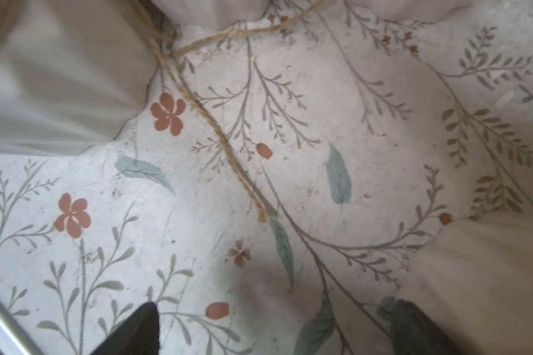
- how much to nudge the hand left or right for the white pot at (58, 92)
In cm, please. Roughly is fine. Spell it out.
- Left: eight centimetres.
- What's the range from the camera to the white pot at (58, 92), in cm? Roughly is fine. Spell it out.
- Ten centimetres.
